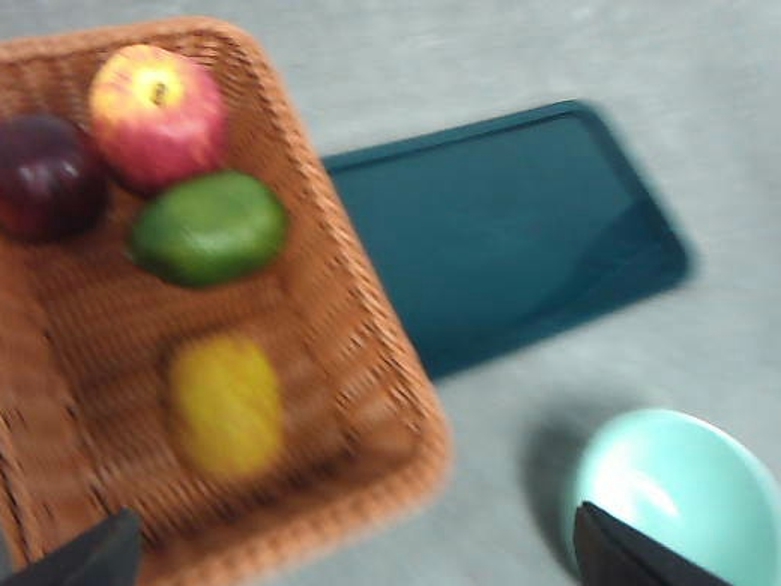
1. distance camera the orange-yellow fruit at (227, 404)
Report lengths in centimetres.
About 31.4 cm.
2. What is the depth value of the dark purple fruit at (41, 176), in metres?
About 0.328 m.
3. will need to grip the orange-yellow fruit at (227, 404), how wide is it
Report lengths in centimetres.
About 5.3 cm.
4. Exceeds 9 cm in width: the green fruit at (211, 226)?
No.
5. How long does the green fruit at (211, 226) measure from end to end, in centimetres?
About 8.1 cm.
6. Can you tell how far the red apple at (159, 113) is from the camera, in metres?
About 0.342 m.
